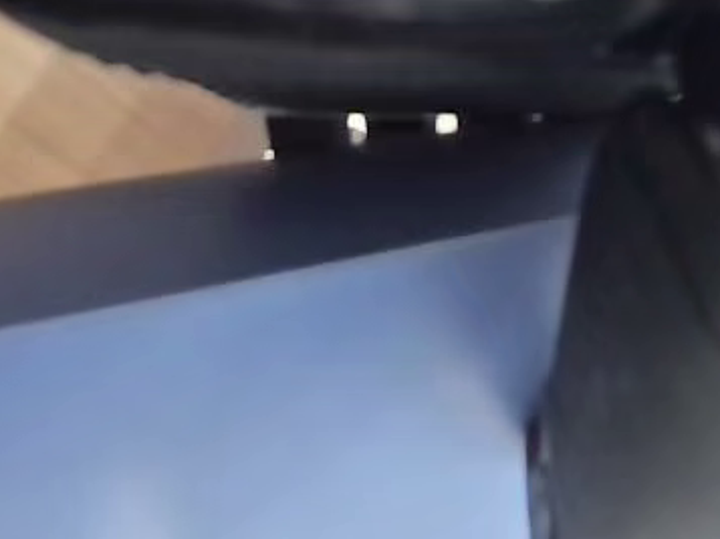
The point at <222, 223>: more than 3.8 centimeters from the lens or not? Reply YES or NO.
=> YES
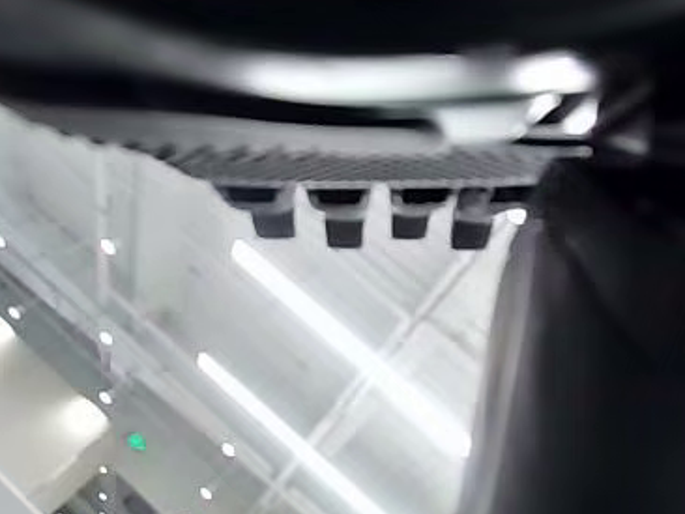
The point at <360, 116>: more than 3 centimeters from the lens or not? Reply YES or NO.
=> YES
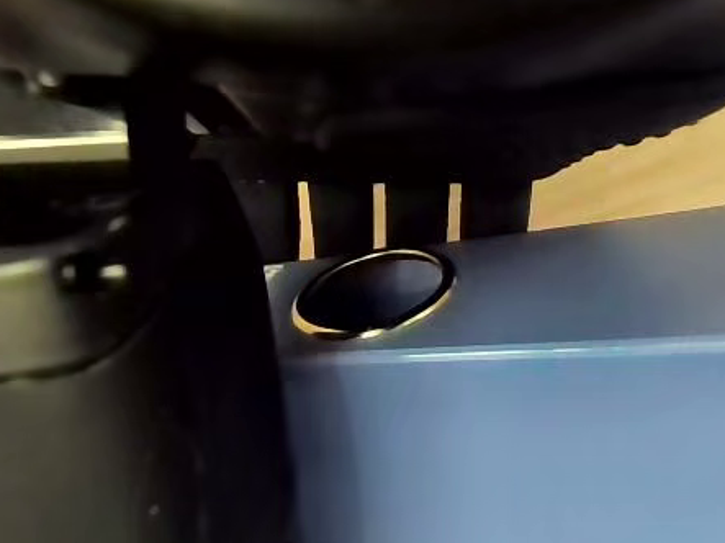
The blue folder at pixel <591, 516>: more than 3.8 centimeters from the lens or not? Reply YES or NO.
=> YES
